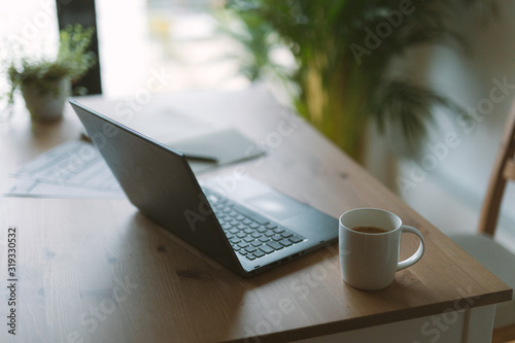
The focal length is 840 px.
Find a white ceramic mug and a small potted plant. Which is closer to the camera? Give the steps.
White ceramic mug: at (373, 248), depth ≈ 115.9 cm
Small potted plant: at (52, 74), depth ≈ 182.1 cm
Depths: 115.9 < 182.1
Answer: white ceramic mug
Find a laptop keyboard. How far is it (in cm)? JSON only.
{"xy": [250, 229], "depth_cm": 133.2}
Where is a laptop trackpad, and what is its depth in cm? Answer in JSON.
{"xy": [276, 206], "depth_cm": 141.0}
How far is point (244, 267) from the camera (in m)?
1.227
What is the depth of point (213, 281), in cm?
121.7
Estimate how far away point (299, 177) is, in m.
1.544
